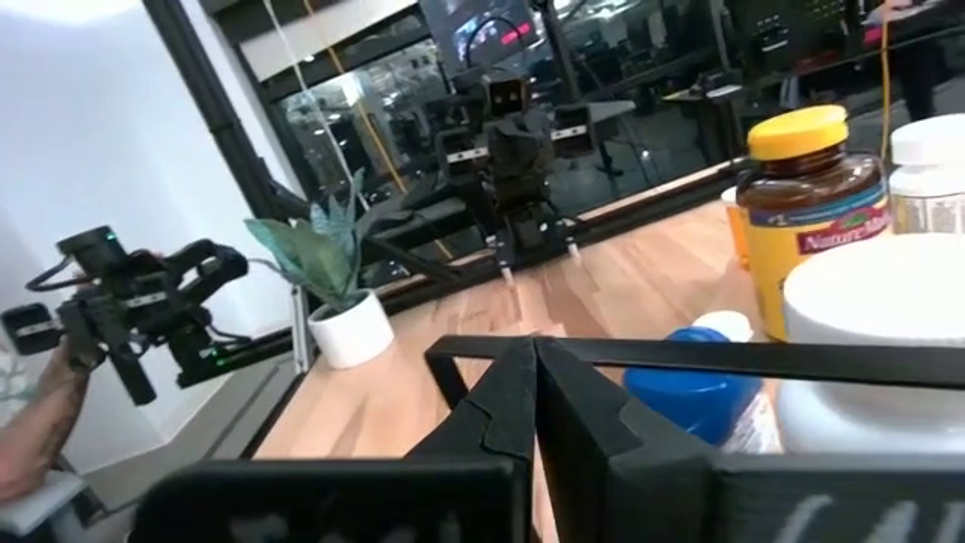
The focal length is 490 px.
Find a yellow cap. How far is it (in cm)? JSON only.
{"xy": [799, 133], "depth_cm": 24.8}
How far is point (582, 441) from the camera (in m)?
0.067
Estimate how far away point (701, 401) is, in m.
0.168
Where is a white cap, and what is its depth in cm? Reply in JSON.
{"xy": [926, 141], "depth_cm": 29.1}
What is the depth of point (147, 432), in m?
2.699
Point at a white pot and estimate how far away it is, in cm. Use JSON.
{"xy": [353, 334], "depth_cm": 62.9}
